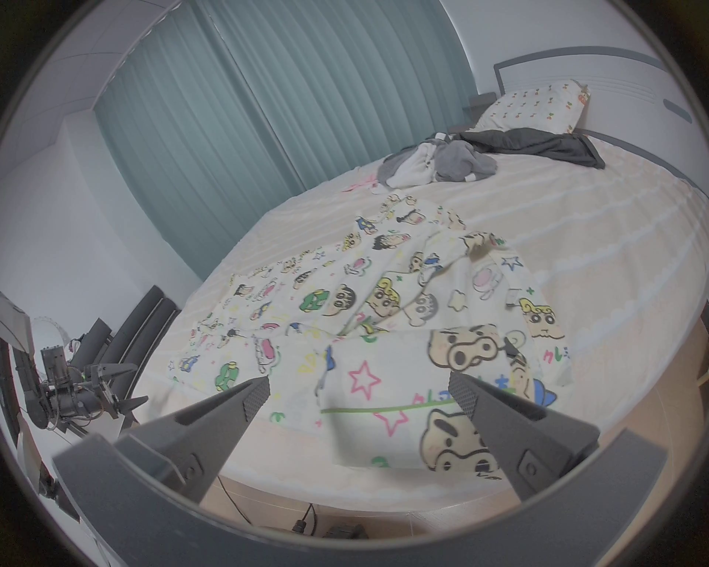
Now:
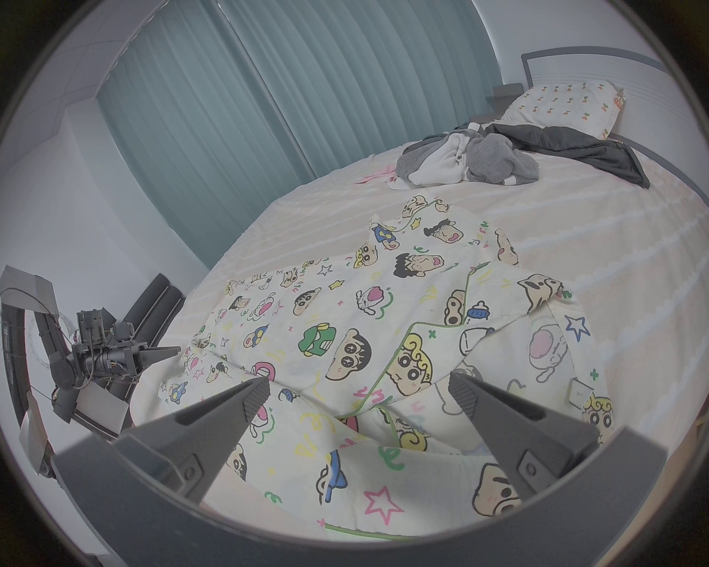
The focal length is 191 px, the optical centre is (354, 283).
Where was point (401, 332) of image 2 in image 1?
[377, 279]
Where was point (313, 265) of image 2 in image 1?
[309, 253]
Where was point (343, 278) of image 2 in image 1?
[334, 258]
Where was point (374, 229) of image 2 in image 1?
[358, 221]
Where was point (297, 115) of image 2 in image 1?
[287, 131]
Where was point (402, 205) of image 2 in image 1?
[380, 203]
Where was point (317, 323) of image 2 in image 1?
[313, 290]
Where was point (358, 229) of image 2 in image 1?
[345, 225]
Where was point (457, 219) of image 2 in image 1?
[421, 208]
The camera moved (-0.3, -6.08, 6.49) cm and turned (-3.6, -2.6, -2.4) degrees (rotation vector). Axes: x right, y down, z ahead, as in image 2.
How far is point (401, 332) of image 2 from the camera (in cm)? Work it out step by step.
In image 1: (377, 279)
Lens distortion: small
Without the rotation = (377, 279) rotated by (3.6, 2.6, 2.4) degrees = (386, 268)
Parallax in y = 268 - 332 = -64 px
Pixels from centre = 268 - 283 = -15 px
Depth = (focal length * move down - pixels from centre * move ahead) / parallax = (191 * (-6.08) - (-15) * 6.49) / (-64) = (-1161.28 - (-97.35)) / (-64) = -1063.93 / (-64) = 16.6 cm
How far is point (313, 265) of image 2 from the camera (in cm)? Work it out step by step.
In image 1: (309, 253)
Lens distortion: small
Without the rotation = (309, 253) rotated by (3.6, 2.6, 2.4) degrees = (319, 239)
Parallax in y = 239 - 265 = -26 px
Pixels from centre = 239 - 283 = -44 px
Depth = (focal length * move down - pixels from centre * move ahead) / parallax = (191 * (-6.08) - (-44) * 6.49) / (-26) = (-1161.28 - (-285.56)) / (-26) = -875.72 / (-26) = 33.7 cm
